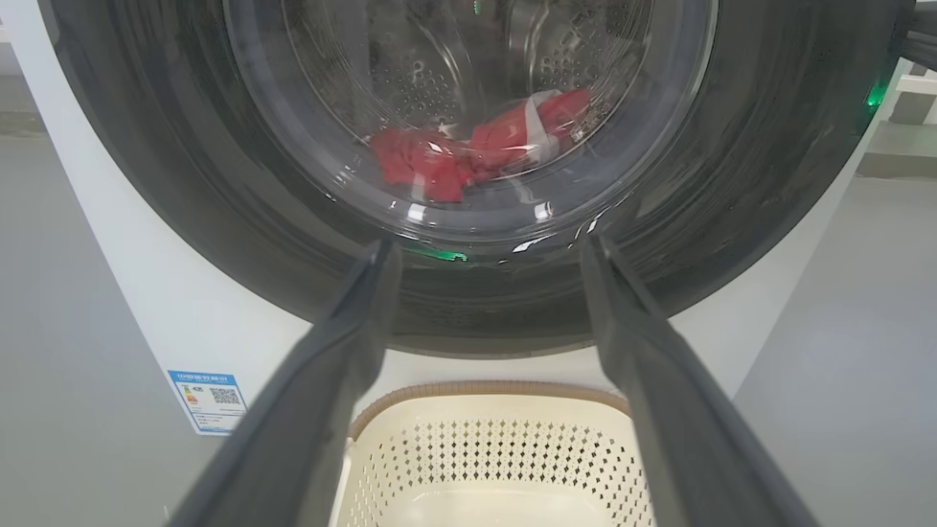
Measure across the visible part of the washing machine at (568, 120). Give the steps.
Actual span ≈ 53.7 cm
Edge pixels: (44, 120), (872, 120)
Span in pixels = 872 − 44 = 828 px
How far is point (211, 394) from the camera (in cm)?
48.1
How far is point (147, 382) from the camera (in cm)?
60.7
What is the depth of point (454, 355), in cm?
38.8
